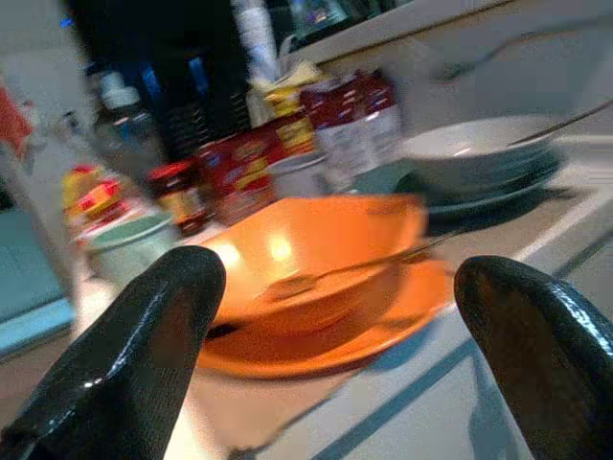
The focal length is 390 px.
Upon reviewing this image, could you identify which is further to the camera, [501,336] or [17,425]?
[501,336]

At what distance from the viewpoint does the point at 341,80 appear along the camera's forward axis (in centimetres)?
61.6

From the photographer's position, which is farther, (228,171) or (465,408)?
(228,171)

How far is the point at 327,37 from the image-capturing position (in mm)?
712

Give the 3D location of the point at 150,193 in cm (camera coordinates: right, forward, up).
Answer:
(-23.5, 57.3, 5.8)

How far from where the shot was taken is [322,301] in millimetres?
215

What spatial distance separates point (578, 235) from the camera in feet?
1.119

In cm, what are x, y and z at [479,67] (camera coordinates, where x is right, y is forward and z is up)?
(22.4, 51.2, 21.8)

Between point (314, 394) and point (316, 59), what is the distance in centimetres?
68.9

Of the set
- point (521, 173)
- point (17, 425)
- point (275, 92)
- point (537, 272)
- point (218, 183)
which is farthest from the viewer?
point (275, 92)

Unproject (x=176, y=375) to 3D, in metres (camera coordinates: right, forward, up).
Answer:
(-0.026, 0.076, -0.028)

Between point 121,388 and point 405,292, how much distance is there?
0.800 feet

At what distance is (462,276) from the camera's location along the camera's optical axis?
10.1 cm

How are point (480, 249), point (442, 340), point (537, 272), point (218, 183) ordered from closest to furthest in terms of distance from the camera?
point (537, 272) → point (442, 340) → point (480, 249) → point (218, 183)

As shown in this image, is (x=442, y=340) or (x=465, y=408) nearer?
(x=442, y=340)

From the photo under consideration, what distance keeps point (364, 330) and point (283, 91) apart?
52.8cm

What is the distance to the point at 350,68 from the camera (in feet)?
2.366

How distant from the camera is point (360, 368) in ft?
0.782

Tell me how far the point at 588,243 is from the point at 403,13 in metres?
0.397

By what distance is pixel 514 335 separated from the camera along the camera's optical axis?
78mm

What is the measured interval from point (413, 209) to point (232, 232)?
0.528 feet

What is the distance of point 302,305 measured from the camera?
0.204m
